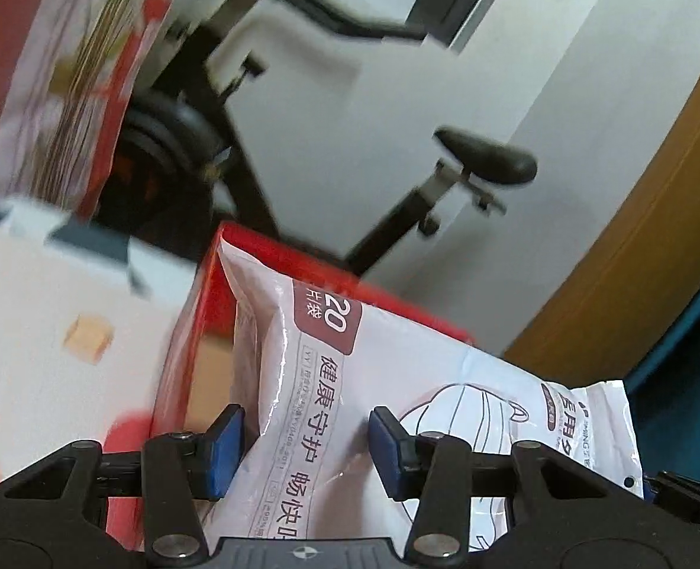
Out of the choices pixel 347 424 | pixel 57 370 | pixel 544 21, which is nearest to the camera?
pixel 347 424

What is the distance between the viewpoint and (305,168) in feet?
3.912

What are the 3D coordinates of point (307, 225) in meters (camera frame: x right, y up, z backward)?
(-0.120, 0.170, -1.272)

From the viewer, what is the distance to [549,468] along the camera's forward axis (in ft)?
0.274

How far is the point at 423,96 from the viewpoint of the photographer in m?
1.130

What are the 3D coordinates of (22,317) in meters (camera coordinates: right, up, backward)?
(-0.295, -0.026, -0.319)

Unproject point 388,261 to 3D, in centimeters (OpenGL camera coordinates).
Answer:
(12.1, 7.3, -139.0)

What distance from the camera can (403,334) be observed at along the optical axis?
17.6 centimetres

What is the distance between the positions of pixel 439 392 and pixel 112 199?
919 millimetres

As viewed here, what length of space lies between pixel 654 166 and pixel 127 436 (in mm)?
926

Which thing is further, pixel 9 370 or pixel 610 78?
pixel 610 78

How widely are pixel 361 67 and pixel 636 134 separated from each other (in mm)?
703

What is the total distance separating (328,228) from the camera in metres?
1.285

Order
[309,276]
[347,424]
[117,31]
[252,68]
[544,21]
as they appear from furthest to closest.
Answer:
[544,21] → [252,68] → [117,31] → [309,276] → [347,424]

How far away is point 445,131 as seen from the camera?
91.4 cm

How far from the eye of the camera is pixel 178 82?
0.780 m

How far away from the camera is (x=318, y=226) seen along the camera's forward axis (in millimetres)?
1279

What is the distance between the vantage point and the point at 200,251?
983 millimetres

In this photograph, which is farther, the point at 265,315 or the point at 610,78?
the point at 610,78

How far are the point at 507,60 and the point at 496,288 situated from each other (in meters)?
0.656

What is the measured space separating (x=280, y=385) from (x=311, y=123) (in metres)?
1.104

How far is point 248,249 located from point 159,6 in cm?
51.7

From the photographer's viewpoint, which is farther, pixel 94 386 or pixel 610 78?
pixel 610 78
